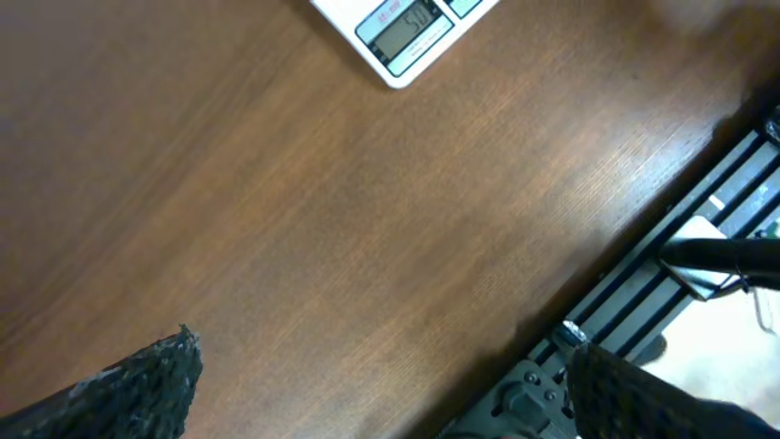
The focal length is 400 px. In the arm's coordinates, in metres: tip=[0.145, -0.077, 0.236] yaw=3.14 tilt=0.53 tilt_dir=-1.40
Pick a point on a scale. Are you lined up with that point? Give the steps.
Scale: pixel (402, 32)
Spot straight below the gripper: (418, 277)
Error right in the image ≈ -0.013 m
Error up in the image ≈ 0.207 m
Image right, in the arm's axes = (cos(yaw), sin(yaw)) = (cos(3.14), sin(3.14)) = (-1.000, 0.002)
Image up, in the arm's axes = (-sin(yaw), cos(yaw)) = (-0.002, -1.000)
Move = error right × image right + error up × image up = -0.013 × (-1.000, 0.002) + 0.207 × (-0.002, -1.000) = (0.013, -0.207) m
Target = tip + move = (0.145, -0.077) + (0.013, -0.207) = (0.158, -0.284) m
Distance to move = √(0.013² + (-0.207)²) = 0.207 m
Lined up (within 0.02 m)? 0.207 ≥ 0.02, so no
